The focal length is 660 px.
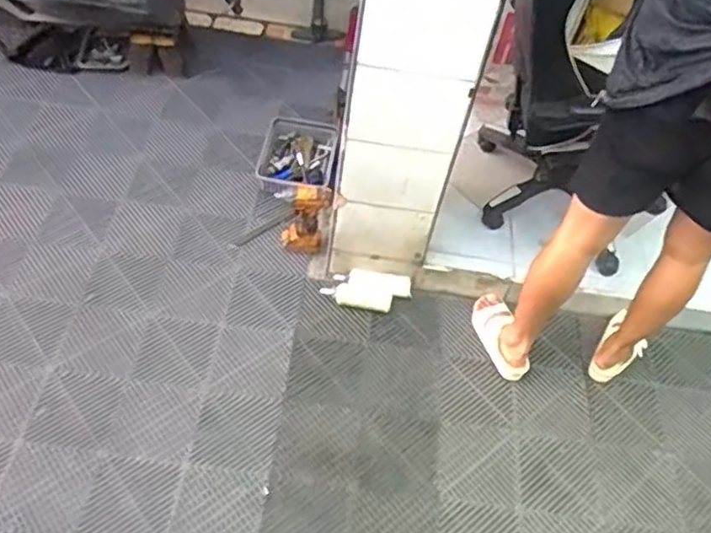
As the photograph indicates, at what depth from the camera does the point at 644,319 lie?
5.117 ft

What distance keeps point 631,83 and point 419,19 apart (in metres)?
0.413

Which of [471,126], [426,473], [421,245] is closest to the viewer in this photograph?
[426,473]

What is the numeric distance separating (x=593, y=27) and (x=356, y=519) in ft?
5.346

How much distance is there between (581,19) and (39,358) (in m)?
1.895

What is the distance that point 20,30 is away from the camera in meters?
2.476

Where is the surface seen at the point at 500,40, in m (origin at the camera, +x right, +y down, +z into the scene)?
(0.450, -0.700, 2.045)

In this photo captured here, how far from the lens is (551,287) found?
4.975 feet

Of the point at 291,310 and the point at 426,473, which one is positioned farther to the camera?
the point at 291,310

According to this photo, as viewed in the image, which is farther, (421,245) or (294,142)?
(294,142)

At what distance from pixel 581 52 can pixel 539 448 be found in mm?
1125

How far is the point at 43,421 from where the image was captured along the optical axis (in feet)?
5.201

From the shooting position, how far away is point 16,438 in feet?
5.066

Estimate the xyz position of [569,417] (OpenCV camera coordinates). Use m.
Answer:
(0.544, 0.383, 1.666)

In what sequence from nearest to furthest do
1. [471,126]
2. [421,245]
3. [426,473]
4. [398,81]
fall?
1. [398,81]
2. [426,473]
3. [421,245]
4. [471,126]

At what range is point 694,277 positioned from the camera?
1.472 m

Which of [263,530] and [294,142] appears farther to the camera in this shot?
[294,142]

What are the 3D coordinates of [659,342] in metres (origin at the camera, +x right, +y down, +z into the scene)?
(0.856, 0.216, 1.858)

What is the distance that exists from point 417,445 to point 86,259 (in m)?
1.037

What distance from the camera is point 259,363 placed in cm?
169.3

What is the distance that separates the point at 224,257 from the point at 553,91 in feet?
3.280

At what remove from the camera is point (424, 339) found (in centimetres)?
175.3

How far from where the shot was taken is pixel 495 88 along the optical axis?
222.3 centimetres
